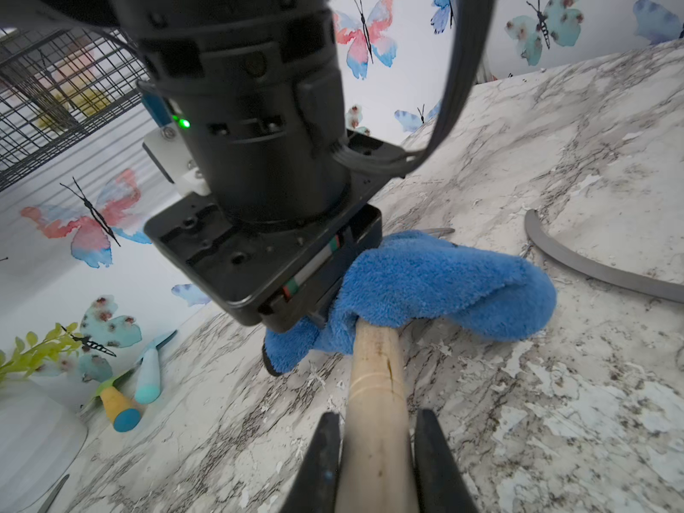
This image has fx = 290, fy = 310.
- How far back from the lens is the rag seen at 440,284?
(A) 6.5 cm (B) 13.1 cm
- B
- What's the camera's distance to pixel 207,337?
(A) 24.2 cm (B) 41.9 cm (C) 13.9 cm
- B
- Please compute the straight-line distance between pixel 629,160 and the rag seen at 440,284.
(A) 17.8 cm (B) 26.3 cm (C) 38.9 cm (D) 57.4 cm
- B
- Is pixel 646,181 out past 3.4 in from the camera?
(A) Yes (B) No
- A
